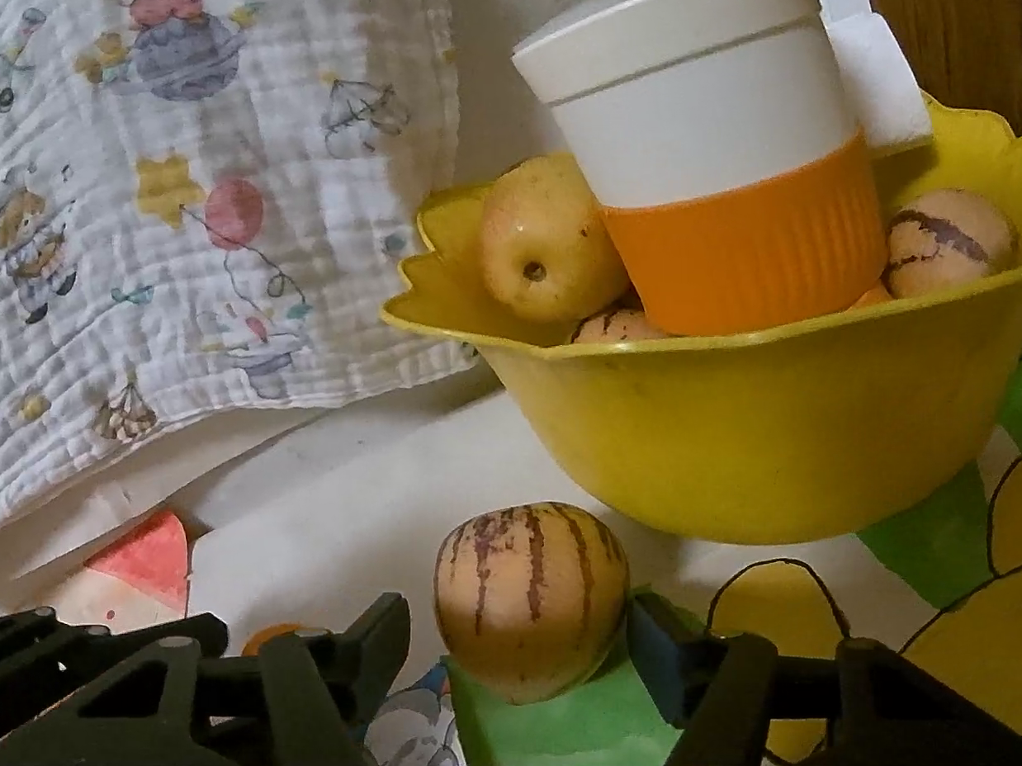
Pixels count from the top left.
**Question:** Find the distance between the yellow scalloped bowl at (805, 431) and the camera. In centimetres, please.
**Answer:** Approximately 11.8 centimetres.

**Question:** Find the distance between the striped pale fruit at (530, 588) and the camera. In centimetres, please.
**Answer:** Approximately 14.5 centimetres.

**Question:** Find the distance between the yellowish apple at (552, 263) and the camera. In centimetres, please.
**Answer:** Approximately 18.3 centimetres.

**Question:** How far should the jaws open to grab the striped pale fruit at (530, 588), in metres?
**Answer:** Around 0.050 metres, I'd say.

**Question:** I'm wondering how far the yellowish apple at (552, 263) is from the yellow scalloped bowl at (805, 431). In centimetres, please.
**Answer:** Roughly 9.8 centimetres in a straight line.

